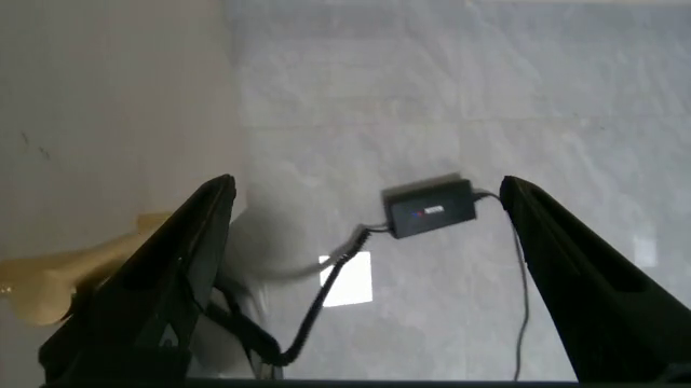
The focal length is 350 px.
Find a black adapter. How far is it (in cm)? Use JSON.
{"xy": [433, 206], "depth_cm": 79.0}
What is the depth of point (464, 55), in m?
0.845
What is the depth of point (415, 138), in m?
0.831
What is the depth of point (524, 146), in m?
0.880
